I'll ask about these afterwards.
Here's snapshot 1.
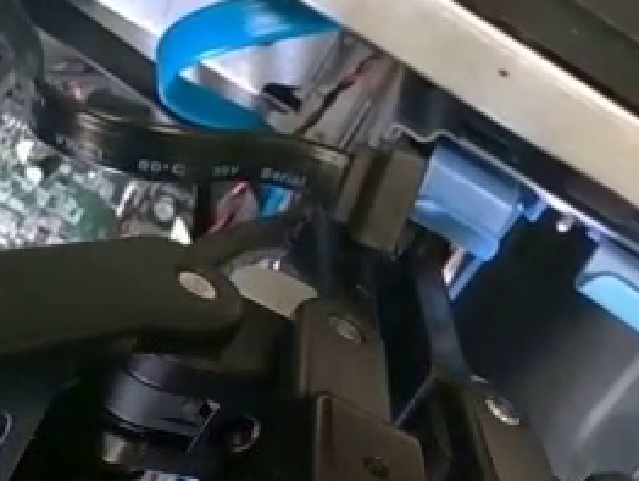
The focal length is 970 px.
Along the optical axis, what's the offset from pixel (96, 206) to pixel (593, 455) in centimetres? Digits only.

-12.1

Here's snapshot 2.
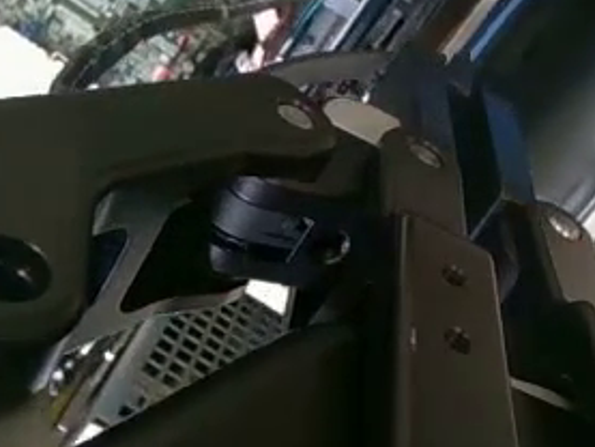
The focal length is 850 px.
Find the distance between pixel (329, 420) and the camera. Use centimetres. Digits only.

8.0

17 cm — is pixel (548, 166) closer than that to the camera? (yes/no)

No.

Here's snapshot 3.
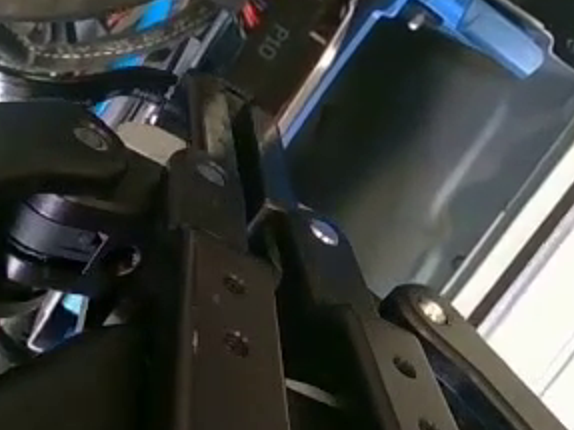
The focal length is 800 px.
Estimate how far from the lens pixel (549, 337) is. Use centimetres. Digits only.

36.8

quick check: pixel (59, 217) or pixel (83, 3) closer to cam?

pixel (59, 217)

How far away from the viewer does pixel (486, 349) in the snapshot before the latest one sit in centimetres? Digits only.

8.5

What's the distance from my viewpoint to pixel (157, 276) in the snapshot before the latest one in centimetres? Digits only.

10.6

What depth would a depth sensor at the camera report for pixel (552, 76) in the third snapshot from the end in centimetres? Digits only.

13.4

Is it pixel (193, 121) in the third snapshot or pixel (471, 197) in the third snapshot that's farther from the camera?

pixel (471, 197) in the third snapshot

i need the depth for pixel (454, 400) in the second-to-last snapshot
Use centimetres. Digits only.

7.7

